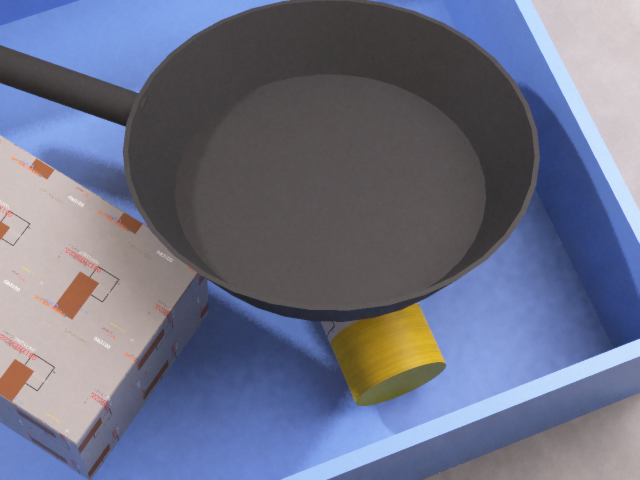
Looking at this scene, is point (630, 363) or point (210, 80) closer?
point (630, 363)

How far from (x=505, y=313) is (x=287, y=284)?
178mm

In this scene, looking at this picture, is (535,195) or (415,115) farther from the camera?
(535,195)

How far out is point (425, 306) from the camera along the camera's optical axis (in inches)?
38.53

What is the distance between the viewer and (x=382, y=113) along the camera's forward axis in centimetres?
95.0

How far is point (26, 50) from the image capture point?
1030mm

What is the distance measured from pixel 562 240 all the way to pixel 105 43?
33.4 cm

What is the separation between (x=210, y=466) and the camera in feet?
3.062

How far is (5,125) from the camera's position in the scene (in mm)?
1009

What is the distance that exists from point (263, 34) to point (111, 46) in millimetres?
133

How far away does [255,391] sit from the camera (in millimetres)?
952

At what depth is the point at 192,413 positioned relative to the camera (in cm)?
94.5

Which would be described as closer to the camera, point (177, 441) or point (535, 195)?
point (177, 441)

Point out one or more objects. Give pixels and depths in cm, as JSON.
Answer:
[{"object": "pan", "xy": [319, 153], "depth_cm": 92.9}]

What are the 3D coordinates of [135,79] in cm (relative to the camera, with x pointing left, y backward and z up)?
(12.4, -102.6, 10.8)

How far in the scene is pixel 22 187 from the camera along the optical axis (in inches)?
35.19

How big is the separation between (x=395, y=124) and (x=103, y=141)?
0.657 feet

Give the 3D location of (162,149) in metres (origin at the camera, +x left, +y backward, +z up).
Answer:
(0.094, -0.910, 0.054)
